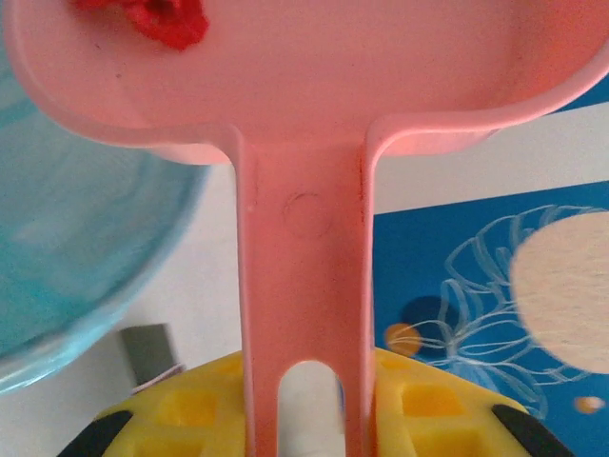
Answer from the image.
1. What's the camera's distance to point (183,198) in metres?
0.176 m
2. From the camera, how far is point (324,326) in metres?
0.075 m
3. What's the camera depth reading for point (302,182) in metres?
0.074 m
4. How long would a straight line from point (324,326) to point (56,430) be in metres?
0.429 m
